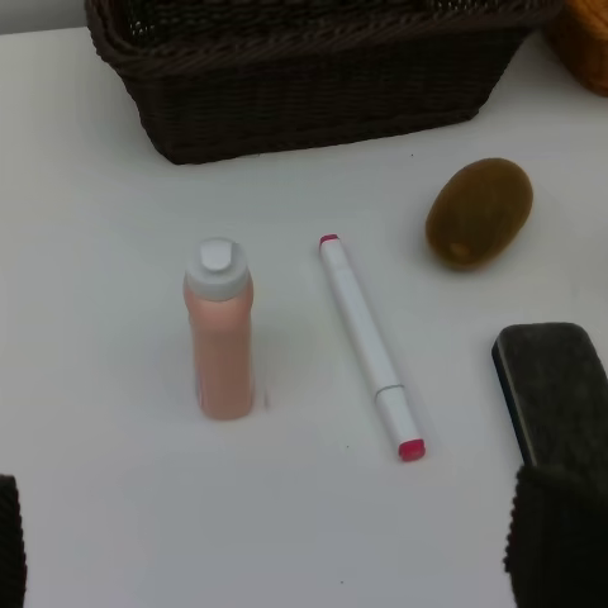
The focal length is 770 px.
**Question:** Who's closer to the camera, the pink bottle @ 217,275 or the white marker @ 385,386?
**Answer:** The pink bottle.

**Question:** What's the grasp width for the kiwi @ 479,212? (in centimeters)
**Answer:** Approx. 5.1 cm.

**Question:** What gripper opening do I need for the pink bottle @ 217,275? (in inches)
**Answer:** Approx. 1.1 in.

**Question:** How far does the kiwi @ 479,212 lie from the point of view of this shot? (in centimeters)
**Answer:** Approx. 46.2 cm.

